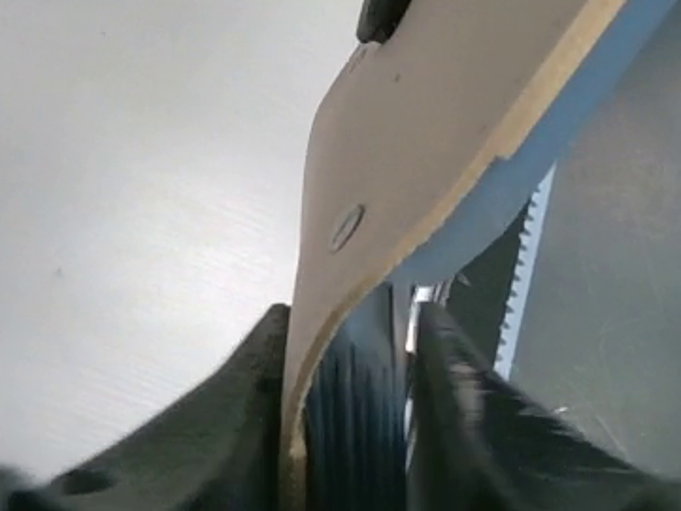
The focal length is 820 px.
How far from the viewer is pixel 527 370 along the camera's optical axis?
1.723 ft

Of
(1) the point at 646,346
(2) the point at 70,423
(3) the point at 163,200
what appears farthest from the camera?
(1) the point at 646,346

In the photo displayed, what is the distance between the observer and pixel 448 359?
112mm

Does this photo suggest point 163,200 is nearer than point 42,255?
No

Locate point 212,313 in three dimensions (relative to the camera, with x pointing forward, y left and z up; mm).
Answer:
(446, 69, -31)

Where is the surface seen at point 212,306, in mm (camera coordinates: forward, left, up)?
(447, 69, -27)

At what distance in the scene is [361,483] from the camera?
118 millimetres

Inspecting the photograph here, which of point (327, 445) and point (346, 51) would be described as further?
point (346, 51)

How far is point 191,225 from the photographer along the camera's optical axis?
44.9 cm

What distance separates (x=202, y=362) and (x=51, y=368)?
7.6cm

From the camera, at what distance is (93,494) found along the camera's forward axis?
6.9cm

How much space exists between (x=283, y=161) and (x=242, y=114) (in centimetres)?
3.6

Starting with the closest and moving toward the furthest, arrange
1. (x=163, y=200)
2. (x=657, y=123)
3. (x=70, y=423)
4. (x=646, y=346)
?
(x=70, y=423), (x=163, y=200), (x=646, y=346), (x=657, y=123)

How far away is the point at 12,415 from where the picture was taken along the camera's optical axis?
0.40 m

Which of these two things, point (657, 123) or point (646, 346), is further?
point (657, 123)

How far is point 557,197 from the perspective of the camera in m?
0.56

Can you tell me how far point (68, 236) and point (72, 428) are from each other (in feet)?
0.31

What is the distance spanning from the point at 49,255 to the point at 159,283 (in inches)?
2.23

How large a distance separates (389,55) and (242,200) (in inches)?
13.47

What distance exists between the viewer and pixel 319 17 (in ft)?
1.66

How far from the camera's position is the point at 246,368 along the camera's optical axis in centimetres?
11.0

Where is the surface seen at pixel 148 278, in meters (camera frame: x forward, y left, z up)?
(0.434, 0.101, -0.011)

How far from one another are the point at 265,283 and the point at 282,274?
0.01 m
